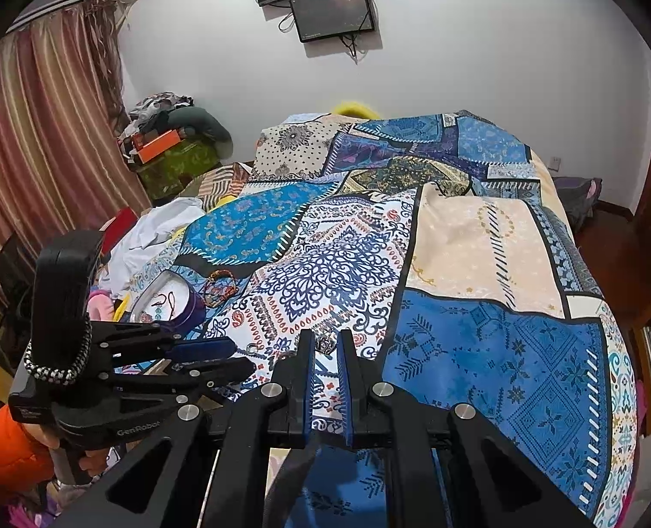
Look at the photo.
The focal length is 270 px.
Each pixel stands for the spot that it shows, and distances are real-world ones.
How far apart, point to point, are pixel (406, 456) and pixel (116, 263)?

1.024 meters

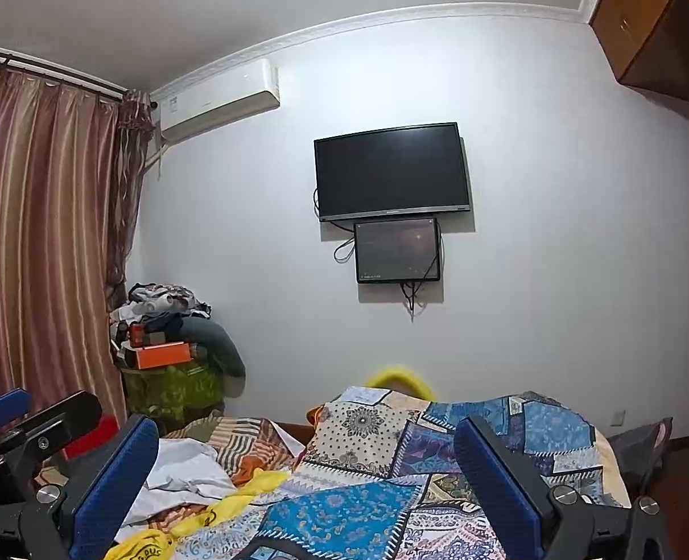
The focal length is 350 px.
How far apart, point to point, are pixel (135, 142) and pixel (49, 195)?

0.809 meters

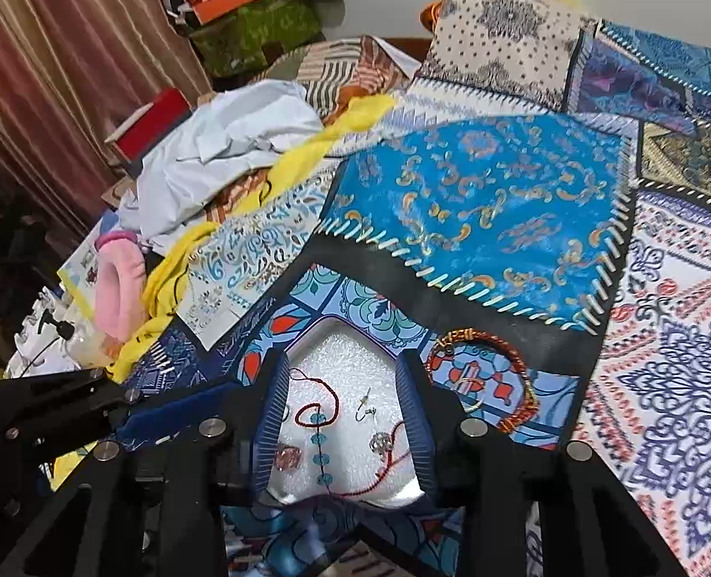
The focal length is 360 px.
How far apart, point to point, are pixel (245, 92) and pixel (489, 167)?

0.751 meters

